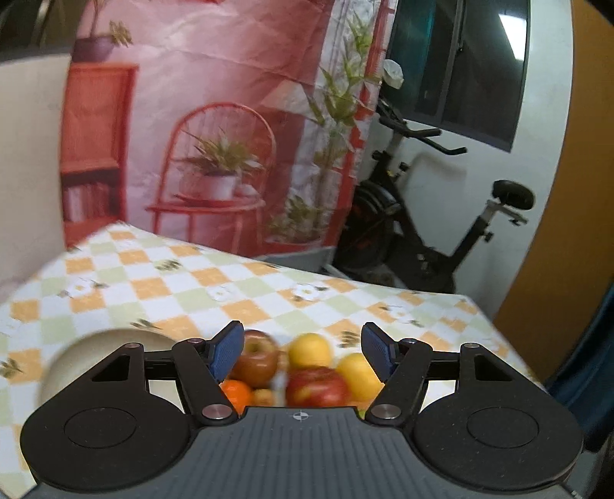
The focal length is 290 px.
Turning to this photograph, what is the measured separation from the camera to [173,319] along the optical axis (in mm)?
364

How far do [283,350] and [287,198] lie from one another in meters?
0.87

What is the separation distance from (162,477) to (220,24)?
0.98 meters

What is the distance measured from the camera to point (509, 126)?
3.583ft

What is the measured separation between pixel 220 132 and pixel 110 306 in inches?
26.75

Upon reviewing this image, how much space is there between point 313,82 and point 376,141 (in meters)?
0.55

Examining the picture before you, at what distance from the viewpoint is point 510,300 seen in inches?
28.67

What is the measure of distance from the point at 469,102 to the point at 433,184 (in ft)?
1.87

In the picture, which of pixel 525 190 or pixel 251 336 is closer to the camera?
pixel 251 336

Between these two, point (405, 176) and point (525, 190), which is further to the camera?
point (405, 176)

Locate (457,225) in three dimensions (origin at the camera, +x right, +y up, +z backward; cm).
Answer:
(82.3, 17.9, -134.6)

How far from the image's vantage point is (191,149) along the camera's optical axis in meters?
0.80

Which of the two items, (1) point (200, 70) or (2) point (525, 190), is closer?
(1) point (200, 70)

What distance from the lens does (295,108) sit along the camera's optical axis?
0.96 m

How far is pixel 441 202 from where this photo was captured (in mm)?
1399

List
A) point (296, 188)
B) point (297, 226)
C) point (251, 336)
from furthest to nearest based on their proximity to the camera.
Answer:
point (297, 226) > point (296, 188) > point (251, 336)

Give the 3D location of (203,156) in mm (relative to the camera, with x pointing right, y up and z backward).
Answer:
(-311, 328, -837)

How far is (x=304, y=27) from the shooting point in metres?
0.79

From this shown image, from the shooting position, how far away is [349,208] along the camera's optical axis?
1.44 meters

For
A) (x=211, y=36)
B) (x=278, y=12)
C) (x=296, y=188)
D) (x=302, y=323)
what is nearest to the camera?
(x=302, y=323)

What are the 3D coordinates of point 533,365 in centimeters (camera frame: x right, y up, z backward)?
(75.5, -34.5, -65.2)

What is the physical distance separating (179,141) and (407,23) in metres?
1.88

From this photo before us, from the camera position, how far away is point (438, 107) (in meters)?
1.41
